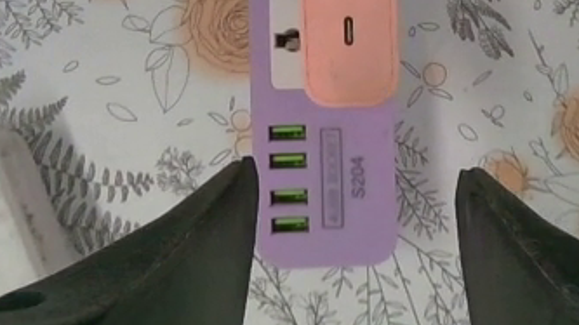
### To get to the purple socket strip, what vertical direction in the photo does the pink plug need to move in?
down

### Would moving right or moving left take the gripper toward the purple socket strip?
left

